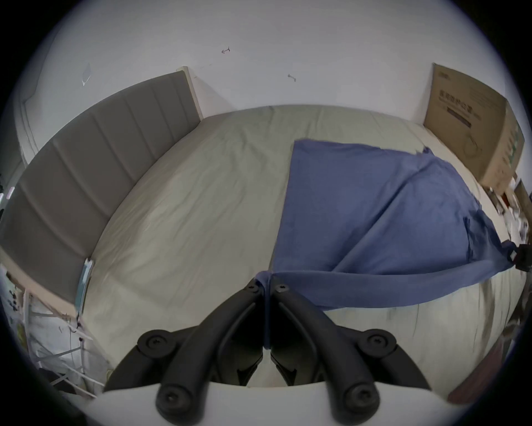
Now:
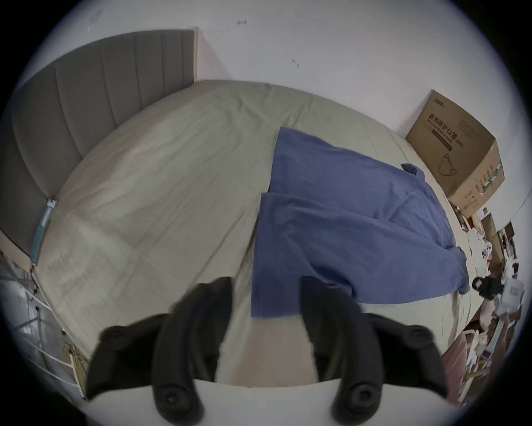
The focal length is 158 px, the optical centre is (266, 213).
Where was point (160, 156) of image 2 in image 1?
[175, 219]
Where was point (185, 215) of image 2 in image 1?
[202, 281]
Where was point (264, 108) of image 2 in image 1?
[268, 139]
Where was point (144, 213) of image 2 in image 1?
[169, 278]
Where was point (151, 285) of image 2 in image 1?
hidden
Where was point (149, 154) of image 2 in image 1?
[166, 216]
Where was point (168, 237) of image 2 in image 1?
[190, 301]
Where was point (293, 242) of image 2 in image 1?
hidden
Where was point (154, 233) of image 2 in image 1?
[179, 297]
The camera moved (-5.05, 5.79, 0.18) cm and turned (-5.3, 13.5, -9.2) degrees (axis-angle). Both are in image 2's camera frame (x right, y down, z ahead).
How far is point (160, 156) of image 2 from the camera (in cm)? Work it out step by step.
In image 1: (175, 219)
Lens distortion: too large to triangulate
Estimated depth ≈ 23.6 cm
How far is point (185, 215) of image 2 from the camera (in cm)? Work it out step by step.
In image 1: (202, 281)
Lens distortion: too large to triangulate
Estimated depth ≈ 18.0 cm
